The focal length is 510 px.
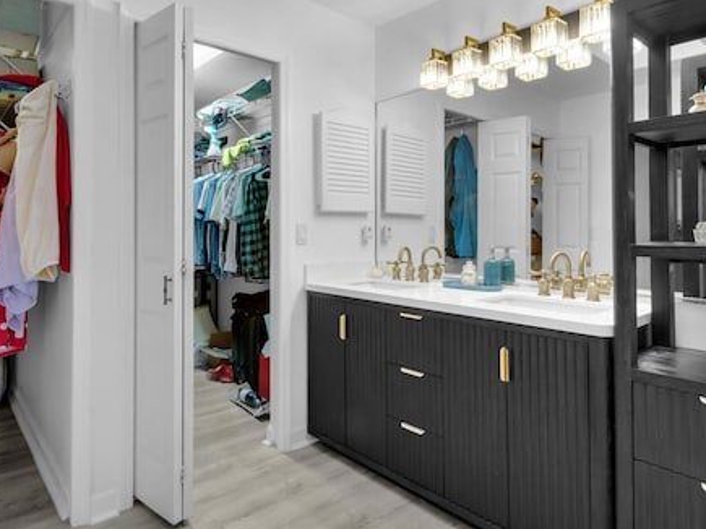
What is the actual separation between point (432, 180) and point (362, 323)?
3.20 feet

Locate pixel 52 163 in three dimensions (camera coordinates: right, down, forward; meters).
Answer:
(-1.22, -0.41, 1.98)

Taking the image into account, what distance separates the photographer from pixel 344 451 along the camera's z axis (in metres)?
2.70

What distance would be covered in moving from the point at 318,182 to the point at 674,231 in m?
1.72

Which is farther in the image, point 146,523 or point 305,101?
point 305,101

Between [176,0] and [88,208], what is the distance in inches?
42.8

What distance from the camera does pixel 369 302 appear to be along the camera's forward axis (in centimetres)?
251

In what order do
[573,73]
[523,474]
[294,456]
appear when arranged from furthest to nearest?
[294,456] > [573,73] > [523,474]

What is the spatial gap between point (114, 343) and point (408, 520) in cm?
145

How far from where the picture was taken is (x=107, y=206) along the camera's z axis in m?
2.11

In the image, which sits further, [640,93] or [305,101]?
[305,101]

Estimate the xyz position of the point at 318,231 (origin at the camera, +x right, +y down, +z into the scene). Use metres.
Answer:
(-0.20, -0.20, 2.93)

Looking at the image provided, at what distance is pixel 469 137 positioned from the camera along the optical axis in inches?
109

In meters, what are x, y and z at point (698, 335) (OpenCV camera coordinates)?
(1.21, 0.24, 1.86)

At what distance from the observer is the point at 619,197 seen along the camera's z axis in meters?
1.63

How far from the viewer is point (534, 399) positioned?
1.85m

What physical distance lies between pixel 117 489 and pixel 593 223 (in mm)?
2370

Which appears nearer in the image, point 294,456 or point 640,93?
point 640,93

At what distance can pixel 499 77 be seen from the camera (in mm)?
2564

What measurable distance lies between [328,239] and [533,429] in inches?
60.8

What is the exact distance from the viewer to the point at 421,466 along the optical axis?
2297 mm

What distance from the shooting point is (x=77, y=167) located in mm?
2010

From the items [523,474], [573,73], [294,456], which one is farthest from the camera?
[294,456]
